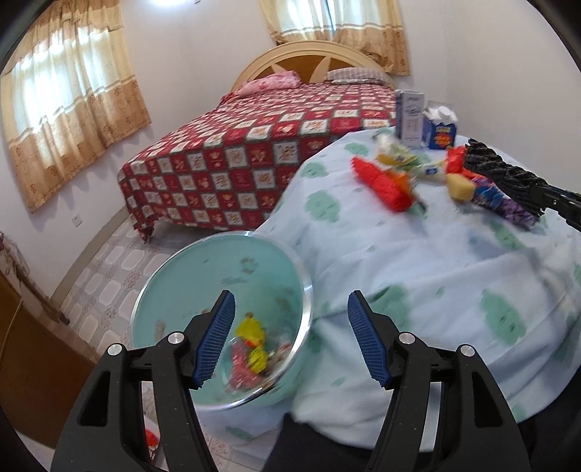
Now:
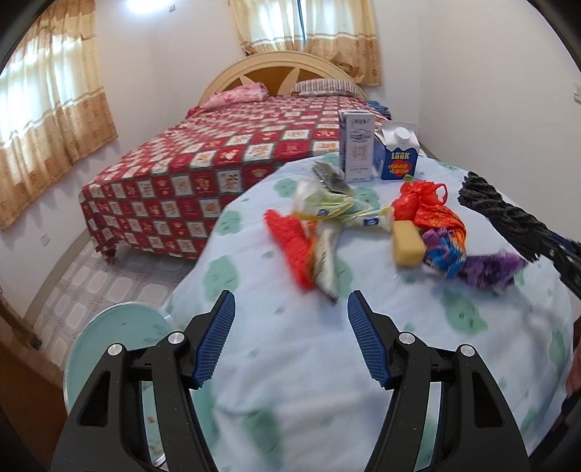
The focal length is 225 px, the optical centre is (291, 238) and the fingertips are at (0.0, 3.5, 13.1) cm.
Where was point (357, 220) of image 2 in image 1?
[421, 169]
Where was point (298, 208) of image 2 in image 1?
[384, 152]
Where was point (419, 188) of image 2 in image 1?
[462, 151]
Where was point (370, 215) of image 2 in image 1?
[431, 166]
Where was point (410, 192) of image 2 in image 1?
[455, 154]
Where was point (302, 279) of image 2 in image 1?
[393, 201]
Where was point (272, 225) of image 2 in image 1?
[359, 167]
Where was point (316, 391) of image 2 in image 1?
[425, 273]
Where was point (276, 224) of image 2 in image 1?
[363, 166]
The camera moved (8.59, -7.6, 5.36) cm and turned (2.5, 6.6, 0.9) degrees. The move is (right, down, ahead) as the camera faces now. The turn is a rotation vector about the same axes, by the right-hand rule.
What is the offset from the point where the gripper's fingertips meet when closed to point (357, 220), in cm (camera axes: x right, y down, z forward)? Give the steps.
In image 1: (421, 169)
Lens distortion: too large to triangulate
Estimated depth ~ 27.7 cm
Right of the camera ~ 8.4 cm
Down from the camera ~ -2.3 cm
From the fingertips = (right, down, depth) - fingertips = (8.4, -2.3, 27.7) - (0.0, 3.5, 13.1) = (8.4, -5.8, 14.6) cm
Between the fingers? no
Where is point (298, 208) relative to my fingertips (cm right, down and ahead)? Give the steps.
In image 1: (384, 152)
Lens distortion: too large to triangulate
Estimated depth ~ 23.4 cm
Right of the camera = (x - centre x) * depth / focal length = (298 - 291) * 23.4 / 225 = 0.7 cm
Down from the camera = (y - centre y) * depth / focal length = (208 - 238) * 23.4 / 225 = -3.1 cm
From the fingertips = (right, down, depth) - fingertips = (0.7, -3.1, 23.4) - (0.0, 3.5, 13.1) = (0.7, -6.6, 10.3) cm
Between the fingers? no
